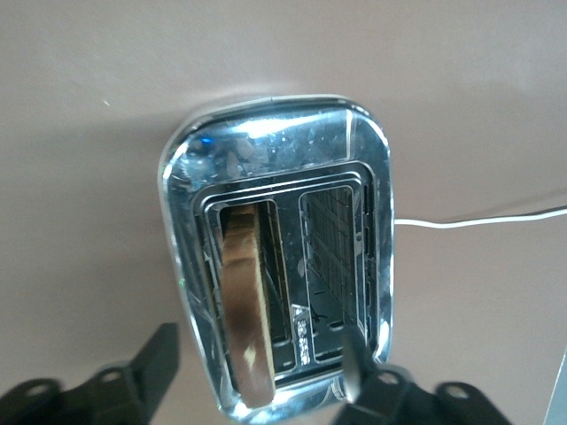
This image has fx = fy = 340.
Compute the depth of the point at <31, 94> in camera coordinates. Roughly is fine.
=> 32 centimetres.
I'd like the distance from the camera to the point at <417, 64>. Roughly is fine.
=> 41 centimetres.
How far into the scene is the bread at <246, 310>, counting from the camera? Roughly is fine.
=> 18 centimetres.
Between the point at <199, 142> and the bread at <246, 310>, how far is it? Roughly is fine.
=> 10 centimetres.
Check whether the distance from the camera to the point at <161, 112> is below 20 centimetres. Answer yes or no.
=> No.
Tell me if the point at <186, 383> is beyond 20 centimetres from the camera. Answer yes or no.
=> Yes.
